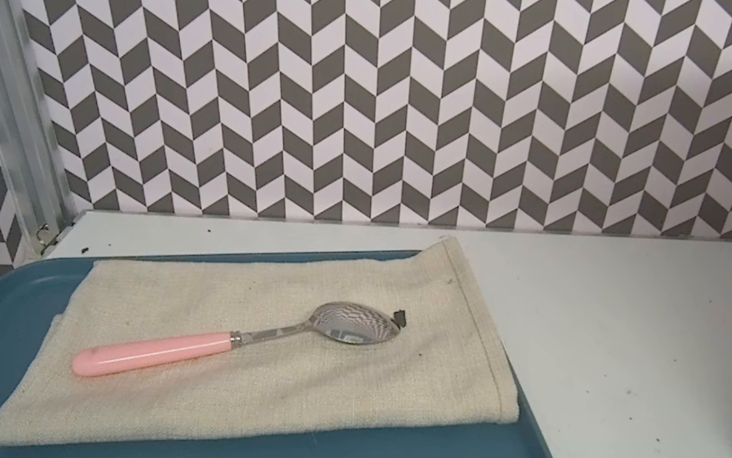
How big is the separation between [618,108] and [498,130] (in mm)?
94

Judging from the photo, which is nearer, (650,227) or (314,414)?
(314,414)

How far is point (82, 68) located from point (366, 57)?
234 mm

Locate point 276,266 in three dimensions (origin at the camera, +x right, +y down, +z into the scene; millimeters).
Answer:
(-63, 26, 387)

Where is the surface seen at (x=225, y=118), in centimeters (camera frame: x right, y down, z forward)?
(-12.0, -8.7, 47.2)

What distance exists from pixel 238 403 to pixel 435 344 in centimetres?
11.3

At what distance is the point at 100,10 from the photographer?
0.428 m

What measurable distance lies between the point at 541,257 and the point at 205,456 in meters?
0.294

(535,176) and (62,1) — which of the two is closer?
(62,1)

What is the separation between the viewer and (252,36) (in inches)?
17.49

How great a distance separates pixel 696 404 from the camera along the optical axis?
0.322 meters

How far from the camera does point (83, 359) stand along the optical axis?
0.960 ft

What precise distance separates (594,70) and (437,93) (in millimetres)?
122

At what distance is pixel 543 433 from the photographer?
296 millimetres

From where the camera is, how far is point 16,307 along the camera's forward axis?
13.89 inches

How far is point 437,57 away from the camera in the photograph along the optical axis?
1.498ft

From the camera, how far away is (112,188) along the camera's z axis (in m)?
0.496

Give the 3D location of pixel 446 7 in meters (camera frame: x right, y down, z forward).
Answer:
(0.060, -0.157, 0.440)

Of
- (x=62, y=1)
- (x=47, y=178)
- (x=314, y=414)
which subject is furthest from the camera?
(x=47, y=178)

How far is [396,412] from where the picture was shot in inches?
10.92

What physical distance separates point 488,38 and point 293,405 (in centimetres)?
31.1

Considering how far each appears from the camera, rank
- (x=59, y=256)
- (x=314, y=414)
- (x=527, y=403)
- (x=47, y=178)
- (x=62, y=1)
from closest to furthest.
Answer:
(x=314, y=414)
(x=527, y=403)
(x=59, y=256)
(x=62, y=1)
(x=47, y=178)

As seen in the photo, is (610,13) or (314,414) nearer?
(314,414)
